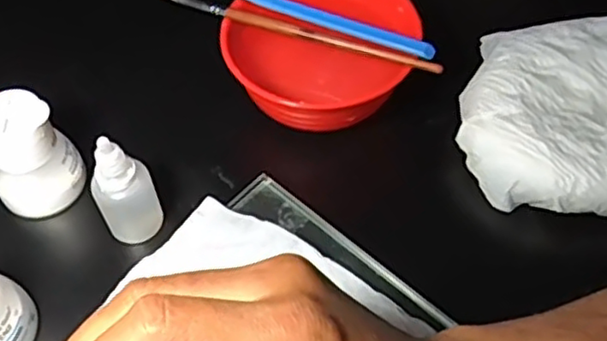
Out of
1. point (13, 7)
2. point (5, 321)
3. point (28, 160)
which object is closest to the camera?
point (5, 321)

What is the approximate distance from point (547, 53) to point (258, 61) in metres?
0.164

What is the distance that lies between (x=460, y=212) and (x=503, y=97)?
0.075 m

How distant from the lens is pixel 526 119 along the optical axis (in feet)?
1.181

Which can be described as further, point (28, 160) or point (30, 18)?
point (30, 18)

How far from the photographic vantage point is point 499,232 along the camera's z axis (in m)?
0.393

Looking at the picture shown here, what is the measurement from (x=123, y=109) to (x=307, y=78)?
241 mm

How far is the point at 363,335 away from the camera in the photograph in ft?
0.692

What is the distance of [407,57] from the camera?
363mm

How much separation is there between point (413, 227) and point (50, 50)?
359mm

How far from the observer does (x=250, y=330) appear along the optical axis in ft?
0.631

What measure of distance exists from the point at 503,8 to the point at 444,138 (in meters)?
0.357

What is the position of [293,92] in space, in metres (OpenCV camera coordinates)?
(-0.007, -0.047, 0.404)

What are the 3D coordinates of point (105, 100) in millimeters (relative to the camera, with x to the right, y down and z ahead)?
(-179, -63, 582)

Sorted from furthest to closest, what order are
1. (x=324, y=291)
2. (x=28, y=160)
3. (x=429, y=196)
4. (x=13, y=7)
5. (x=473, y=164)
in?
(x=13, y=7), (x=429, y=196), (x=473, y=164), (x=28, y=160), (x=324, y=291)

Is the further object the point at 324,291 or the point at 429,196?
the point at 429,196

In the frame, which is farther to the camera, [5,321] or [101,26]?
[101,26]

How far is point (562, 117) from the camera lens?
1.197 feet

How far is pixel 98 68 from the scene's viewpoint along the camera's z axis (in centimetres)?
57.7

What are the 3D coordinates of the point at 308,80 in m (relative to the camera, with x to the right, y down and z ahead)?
(0.002, -0.055, 0.404)

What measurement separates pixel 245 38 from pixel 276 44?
0.064 ft

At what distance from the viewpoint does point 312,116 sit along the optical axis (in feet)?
1.239

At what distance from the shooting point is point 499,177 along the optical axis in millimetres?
362
